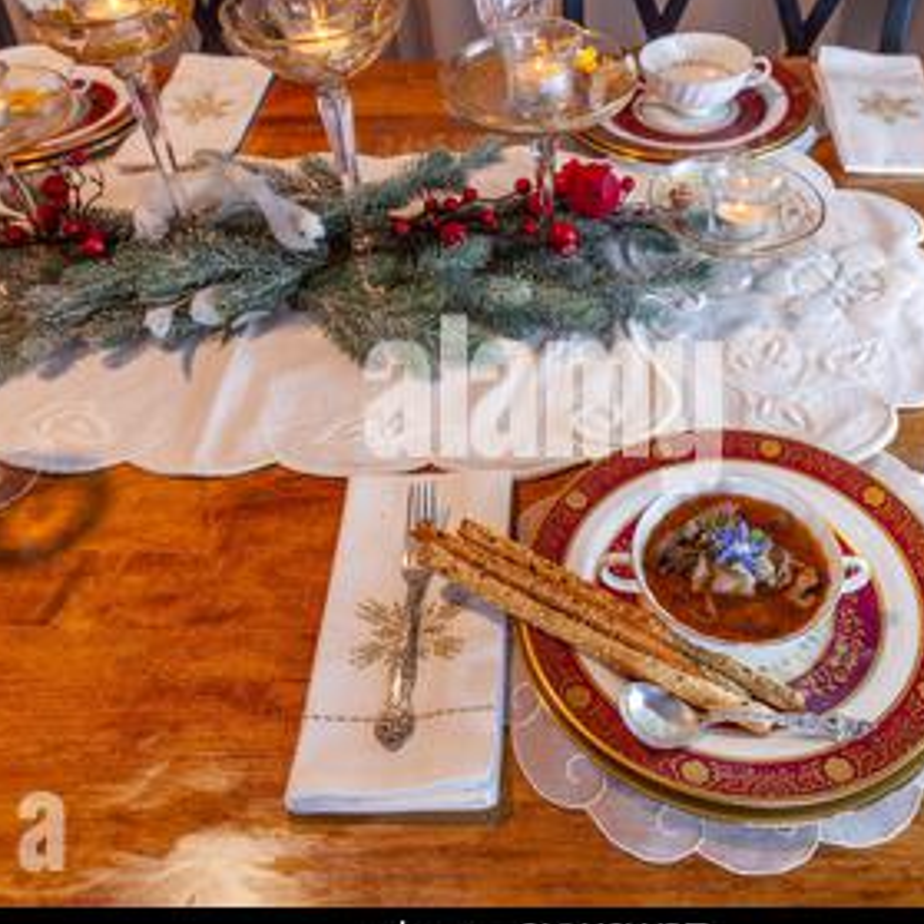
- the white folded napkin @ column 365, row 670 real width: 4.4 in
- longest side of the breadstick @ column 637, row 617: 8.5 in
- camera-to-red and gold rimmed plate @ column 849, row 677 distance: 27.0 in
